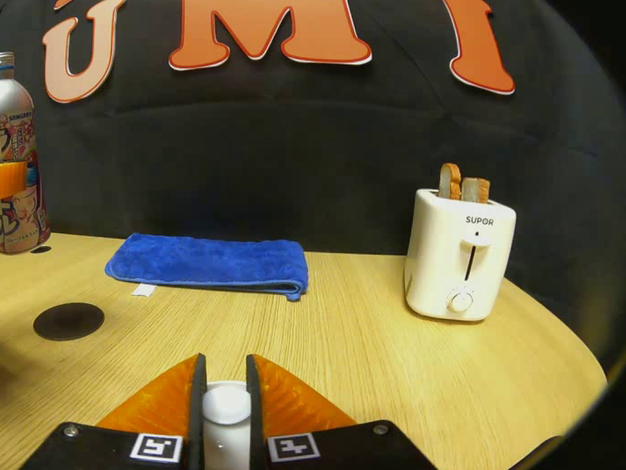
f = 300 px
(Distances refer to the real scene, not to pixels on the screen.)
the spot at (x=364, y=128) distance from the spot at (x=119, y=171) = 458 mm
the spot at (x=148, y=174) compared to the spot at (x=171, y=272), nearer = the spot at (x=171, y=272)
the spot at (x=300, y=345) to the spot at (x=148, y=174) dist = 429 mm
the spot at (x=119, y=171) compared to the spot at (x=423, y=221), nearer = the spot at (x=423, y=221)
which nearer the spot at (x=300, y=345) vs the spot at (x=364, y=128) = the spot at (x=300, y=345)
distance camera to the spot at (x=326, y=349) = 253 mm
